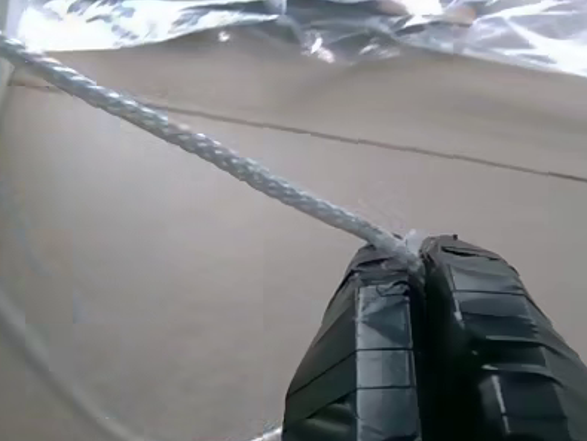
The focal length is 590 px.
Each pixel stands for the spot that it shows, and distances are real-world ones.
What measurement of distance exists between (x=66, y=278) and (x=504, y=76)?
191 mm

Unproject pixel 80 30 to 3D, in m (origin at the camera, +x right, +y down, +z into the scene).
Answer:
(-0.091, -0.082, 0.260)

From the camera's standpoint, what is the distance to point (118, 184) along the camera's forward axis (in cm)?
19.1

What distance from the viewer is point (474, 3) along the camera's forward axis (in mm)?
252

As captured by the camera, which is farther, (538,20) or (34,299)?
(538,20)

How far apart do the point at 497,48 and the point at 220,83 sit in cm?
12.4

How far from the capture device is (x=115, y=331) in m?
0.149

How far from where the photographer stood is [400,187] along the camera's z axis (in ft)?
0.626

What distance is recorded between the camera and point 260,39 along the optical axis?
0.858 ft

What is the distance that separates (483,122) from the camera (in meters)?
0.221

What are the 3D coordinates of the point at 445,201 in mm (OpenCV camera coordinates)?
(49, -6, 186)

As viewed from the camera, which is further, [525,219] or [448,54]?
[448,54]

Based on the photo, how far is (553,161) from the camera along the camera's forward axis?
0.668ft

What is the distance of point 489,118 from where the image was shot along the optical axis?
224 millimetres

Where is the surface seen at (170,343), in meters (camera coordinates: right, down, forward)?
(-0.029, 0.030, 0.146)

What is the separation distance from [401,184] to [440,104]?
2.24 inches

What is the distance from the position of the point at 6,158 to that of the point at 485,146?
0.163 metres

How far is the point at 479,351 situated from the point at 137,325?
0.107m

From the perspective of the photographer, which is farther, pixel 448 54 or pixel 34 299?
pixel 448 54

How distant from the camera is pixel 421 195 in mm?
187

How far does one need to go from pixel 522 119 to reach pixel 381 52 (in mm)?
71
